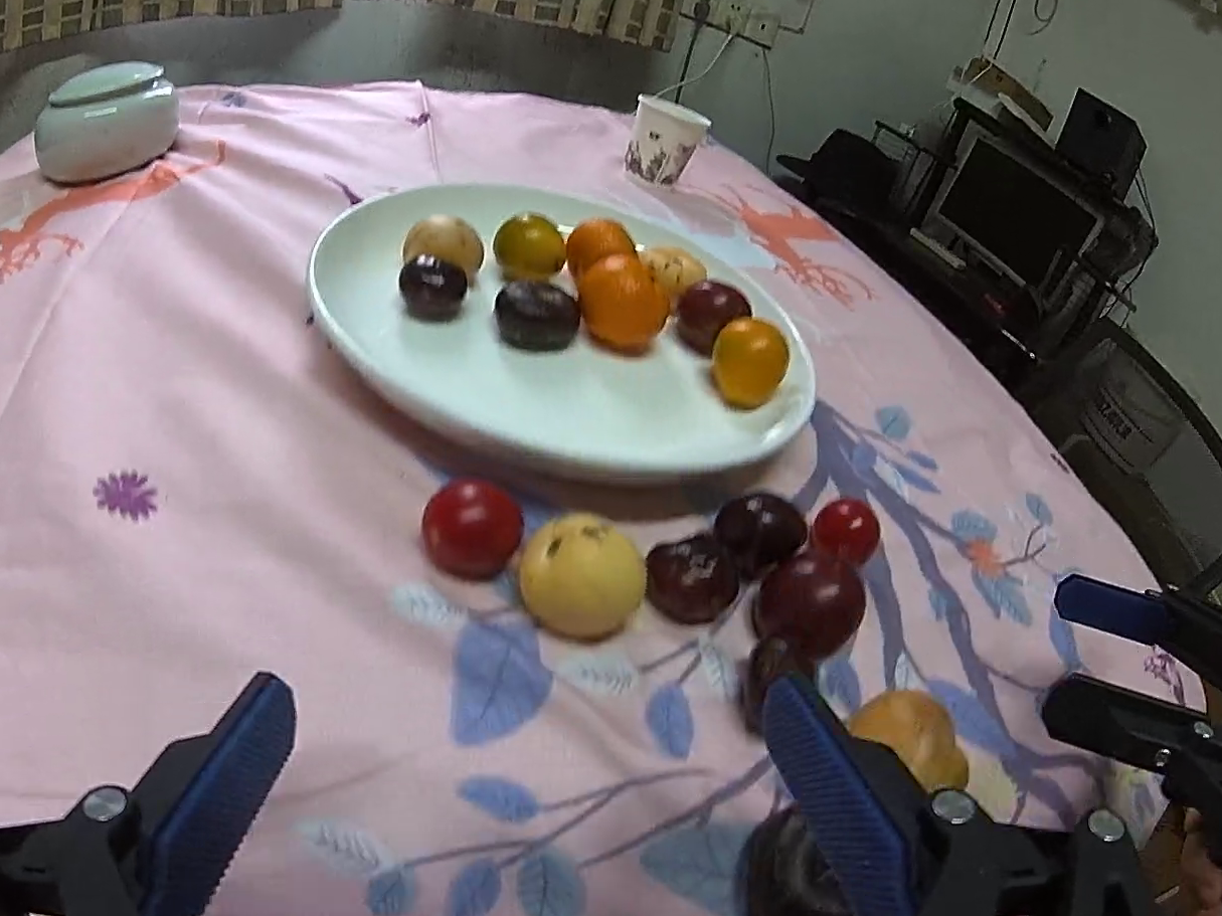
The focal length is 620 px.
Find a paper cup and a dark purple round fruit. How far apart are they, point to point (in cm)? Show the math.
Paper cup: at (669, 132), depth ≈ 47.5 cm
Dark purple round fruit: at (691, 585), depth ≈ 20.0 cm
Offset in the image plane ≈ 37.0 cm
Depth offset = 47.5 - 20.0 = 27.5 cm
Distance = sqrt(offset in the image plane^2 + depth offset^2) = sqrt(37.0^2 + 27.5^2) = 46.1 cm
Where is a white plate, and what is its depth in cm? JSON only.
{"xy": [585, 412], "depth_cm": 26.6}
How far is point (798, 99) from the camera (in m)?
1.154
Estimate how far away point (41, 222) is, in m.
0.311
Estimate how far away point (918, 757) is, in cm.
14.2
